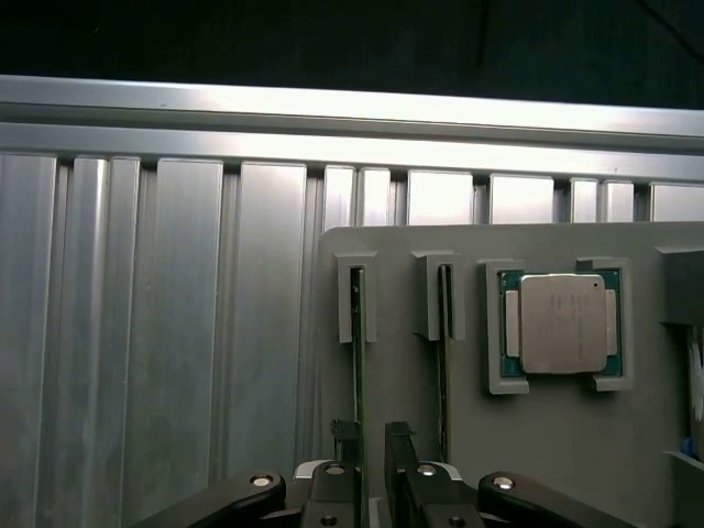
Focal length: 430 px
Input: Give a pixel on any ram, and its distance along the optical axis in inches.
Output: (359, 351), 6.9 inches
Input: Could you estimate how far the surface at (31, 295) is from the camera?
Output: 8.0 inches
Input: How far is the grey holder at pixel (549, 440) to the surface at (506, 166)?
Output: 5.1 inches
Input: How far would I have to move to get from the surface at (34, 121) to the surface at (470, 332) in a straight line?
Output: 9.1 inches
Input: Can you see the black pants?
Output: No
